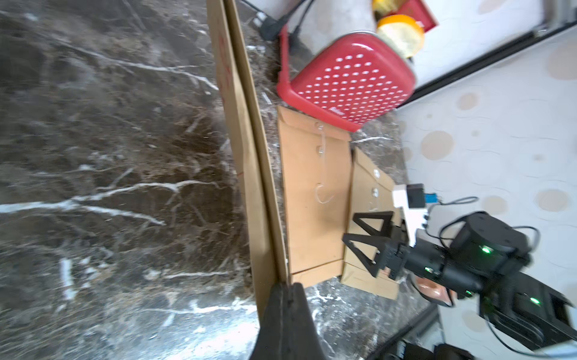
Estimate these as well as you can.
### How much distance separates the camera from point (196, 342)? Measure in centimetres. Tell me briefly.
From where the picture was taken, point (196, 342) is about 25.5 cm away.

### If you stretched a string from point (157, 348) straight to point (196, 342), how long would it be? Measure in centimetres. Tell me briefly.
Taking depth into account, point (157, 348) and point (196, 342) are 4.4 cm apart.

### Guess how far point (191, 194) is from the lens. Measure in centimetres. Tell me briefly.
In camera coordinates, point (191, 194) has a depth of 28.5 cm.

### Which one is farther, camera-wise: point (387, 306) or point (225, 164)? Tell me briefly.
Looking at point (387, 306) and point (225, 164), the one further back is point (387, 306).

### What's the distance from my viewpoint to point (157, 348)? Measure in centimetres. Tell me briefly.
From the viewpoint of this photo, point (157, 348) is 23.1 cm away.

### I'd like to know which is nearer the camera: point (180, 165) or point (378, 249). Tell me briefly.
Comparing point (180, 165) with point (378, 249), the nearer to the camera is point (180, 165).

